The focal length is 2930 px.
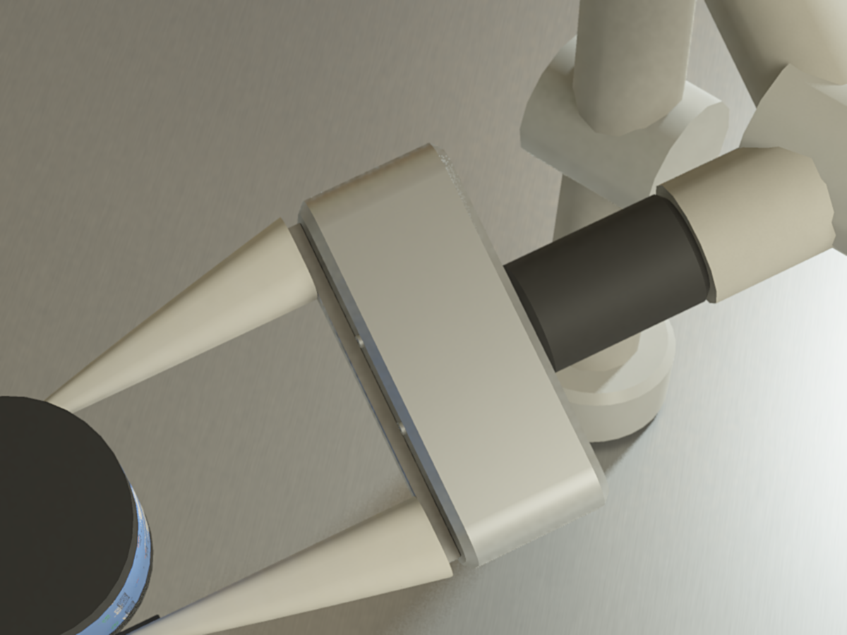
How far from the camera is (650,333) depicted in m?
1.380

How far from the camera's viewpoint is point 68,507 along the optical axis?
88.5cm

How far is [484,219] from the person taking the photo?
4.818 ft

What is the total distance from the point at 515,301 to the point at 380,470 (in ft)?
1.120

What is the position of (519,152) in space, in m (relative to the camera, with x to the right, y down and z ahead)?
(0.049, -0.084, 1.501)

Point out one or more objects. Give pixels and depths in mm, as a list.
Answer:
- bottle (66, 527): 884 mm

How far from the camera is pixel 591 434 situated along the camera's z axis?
4.494 ft

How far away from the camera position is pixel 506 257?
1.453 m

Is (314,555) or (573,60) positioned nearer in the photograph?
(314,555)

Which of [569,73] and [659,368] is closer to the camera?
[569,73]

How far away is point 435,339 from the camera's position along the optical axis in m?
1.026

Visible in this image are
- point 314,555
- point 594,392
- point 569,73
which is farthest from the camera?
point 594,392

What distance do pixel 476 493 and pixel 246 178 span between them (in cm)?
48.7

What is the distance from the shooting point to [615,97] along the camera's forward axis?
1.225 meters

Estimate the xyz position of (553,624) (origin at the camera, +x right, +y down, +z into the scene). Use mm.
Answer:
(58, 137, 1309)

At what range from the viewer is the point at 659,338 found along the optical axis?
4.522ft

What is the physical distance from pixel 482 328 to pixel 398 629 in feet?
1.008

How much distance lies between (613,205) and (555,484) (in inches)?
11.01
